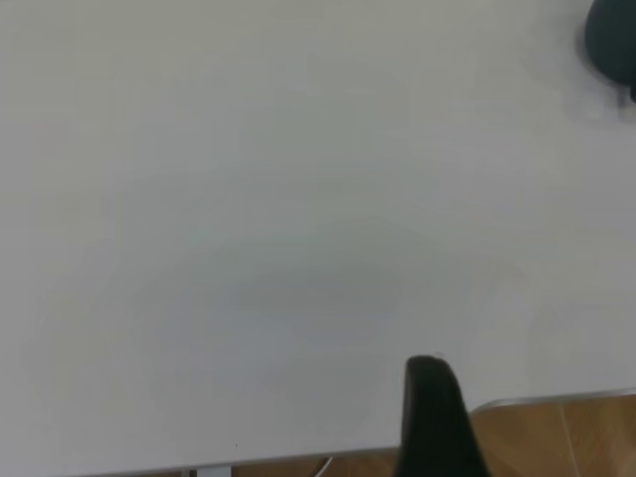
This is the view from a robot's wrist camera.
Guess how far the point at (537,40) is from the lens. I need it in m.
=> 0.576 m
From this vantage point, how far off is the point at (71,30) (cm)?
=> 59.4 cm
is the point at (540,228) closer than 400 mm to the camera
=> No
